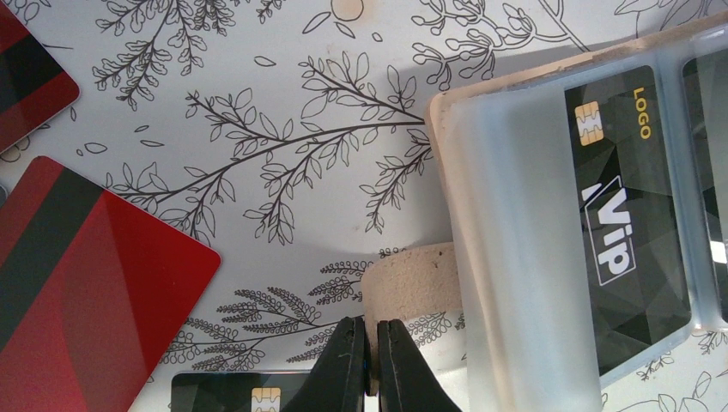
### After spinning the image half a turn, is the black credit card at pixel (711, 79) on the right-hand side?
[1] yes
[2] no
[2] no

### If the camera pans steadily, which direction, right or left, keeps the black credit card at pixel (711, 79) in view the longest?
[1] left
[2] right
[2] right

